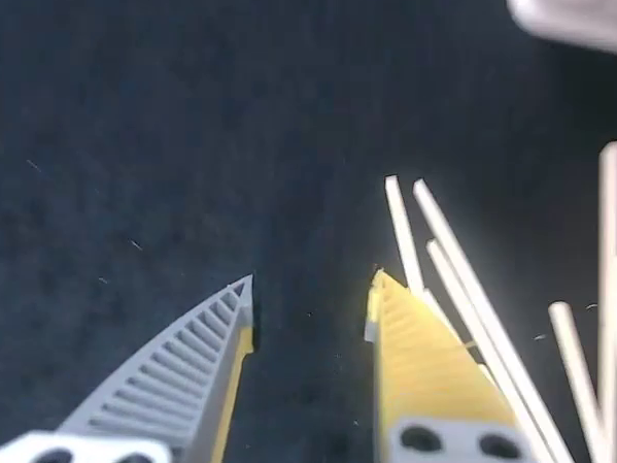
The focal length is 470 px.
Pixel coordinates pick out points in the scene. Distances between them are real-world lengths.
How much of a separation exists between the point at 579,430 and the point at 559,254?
75mm

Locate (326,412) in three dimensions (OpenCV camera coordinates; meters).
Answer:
(0.007, 0.076, 0.200)

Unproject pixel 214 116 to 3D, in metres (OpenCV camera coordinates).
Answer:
(-0.038, -0.047, 0.191)

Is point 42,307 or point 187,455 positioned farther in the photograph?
point 42,307

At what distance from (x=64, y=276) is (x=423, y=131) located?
0.162 m

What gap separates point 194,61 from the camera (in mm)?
189

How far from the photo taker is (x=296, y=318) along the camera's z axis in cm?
19.6

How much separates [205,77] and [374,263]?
4.02 inches

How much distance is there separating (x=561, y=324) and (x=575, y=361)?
1.7cm

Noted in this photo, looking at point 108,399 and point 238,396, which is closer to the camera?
point 108,399

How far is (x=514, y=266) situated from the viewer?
19.1cm

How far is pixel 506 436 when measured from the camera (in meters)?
0.078

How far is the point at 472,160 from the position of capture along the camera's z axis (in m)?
0.188

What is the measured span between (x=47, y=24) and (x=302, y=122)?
0.362ft

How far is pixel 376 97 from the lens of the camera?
7.43 inches

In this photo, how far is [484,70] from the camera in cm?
18.7

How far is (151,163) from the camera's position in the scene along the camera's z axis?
0.193m

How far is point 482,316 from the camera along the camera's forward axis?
7.52 inches

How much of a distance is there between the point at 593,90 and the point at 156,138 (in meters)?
0.176

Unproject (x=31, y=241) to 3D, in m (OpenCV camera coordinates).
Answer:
(-0.117, 0.004, 0.199)

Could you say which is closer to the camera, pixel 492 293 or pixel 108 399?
pixel 108 399
